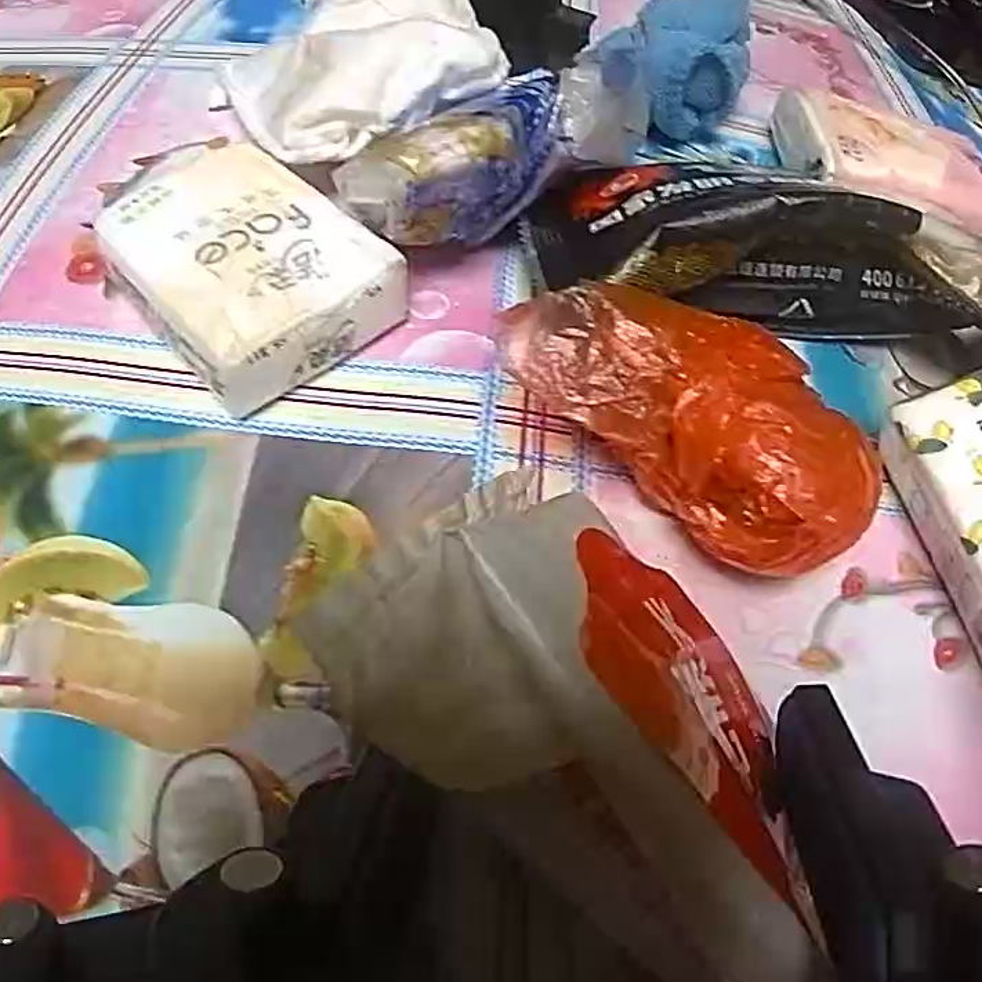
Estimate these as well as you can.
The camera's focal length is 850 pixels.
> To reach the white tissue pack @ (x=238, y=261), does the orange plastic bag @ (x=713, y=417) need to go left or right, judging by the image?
Left.
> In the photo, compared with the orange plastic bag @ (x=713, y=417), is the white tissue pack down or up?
Up.
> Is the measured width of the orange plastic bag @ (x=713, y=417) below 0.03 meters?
No.
